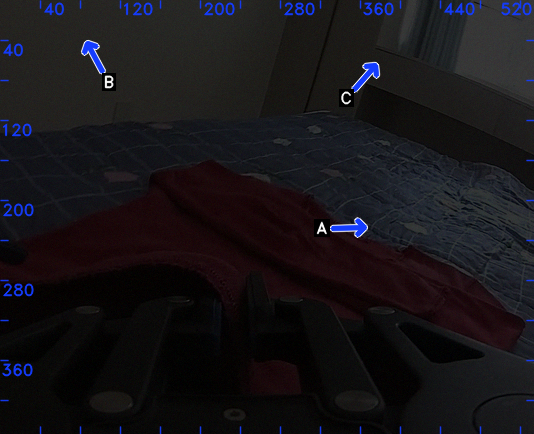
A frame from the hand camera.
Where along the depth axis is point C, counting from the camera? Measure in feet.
6.5

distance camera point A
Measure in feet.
2.1

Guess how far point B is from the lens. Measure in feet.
4.4

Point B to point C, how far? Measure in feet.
4.5

